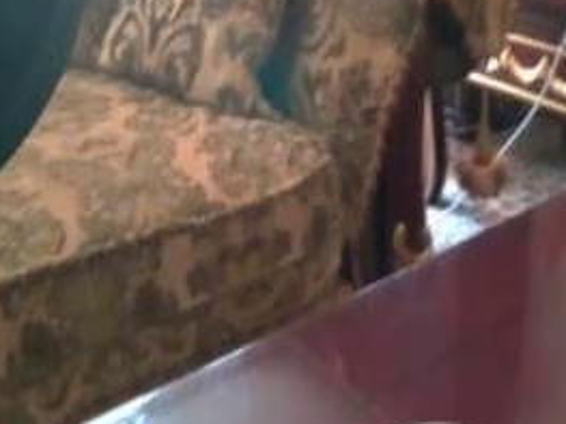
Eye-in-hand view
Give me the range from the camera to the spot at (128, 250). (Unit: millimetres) 818 millimetres, roughly.
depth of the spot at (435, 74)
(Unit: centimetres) I'd say 105.9 centimetres.
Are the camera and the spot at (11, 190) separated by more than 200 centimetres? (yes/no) no
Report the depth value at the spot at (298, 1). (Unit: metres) I'd say 1.093 metres.
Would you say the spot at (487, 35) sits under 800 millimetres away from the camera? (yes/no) no
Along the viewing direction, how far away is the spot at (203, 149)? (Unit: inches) About 37.8 inches.
